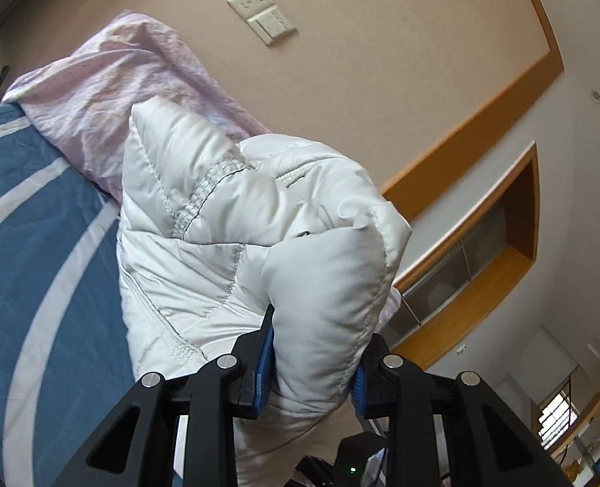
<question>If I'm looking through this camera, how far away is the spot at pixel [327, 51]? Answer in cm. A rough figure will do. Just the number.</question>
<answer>54</answer>
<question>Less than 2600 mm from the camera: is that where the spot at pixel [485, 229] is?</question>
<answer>Yes</answer>
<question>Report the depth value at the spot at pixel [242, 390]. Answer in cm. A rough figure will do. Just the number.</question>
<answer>6</answer>
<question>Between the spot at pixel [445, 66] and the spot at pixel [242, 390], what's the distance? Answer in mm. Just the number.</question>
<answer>1003</answer>
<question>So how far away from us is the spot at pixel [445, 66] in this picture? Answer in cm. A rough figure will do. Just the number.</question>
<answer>62</answer>
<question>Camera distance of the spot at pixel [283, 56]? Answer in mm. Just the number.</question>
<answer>520</answer>
